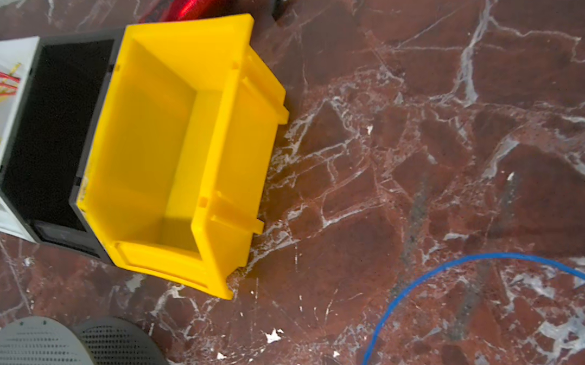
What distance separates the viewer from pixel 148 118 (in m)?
0.327

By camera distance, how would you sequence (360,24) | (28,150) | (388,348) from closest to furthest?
(388,348)
(360,24)
(28,150)

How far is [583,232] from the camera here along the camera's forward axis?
0.206 meters

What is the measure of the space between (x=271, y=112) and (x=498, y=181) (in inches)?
6.67

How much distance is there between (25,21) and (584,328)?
2.383 feet

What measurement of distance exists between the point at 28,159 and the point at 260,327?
0.881 feet

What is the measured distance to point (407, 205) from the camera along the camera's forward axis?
10.04 inches

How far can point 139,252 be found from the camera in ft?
0.962

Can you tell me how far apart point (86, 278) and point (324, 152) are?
275 millimetres

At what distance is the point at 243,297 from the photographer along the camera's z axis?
29.0 cm

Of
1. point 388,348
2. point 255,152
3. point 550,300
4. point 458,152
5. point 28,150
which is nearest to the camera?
point 550,300

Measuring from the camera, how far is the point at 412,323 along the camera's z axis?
0.230 m

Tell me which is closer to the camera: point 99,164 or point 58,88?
point 99,164

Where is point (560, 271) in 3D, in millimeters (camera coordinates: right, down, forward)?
(158, 49, 204)

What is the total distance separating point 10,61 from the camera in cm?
42.3

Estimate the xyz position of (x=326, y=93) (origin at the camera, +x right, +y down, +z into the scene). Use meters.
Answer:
(0.028, -0.066, 0.313)

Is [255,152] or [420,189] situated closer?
[420,189]

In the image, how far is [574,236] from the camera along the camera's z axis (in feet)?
0.679

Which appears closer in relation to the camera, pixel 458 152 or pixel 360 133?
pixel 458 152

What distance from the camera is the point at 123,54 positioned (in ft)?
1.013

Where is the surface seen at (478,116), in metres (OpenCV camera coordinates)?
(0.127, -0.041, 0.253)

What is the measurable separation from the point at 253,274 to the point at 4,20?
589mm

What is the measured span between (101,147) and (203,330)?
15.7 cm
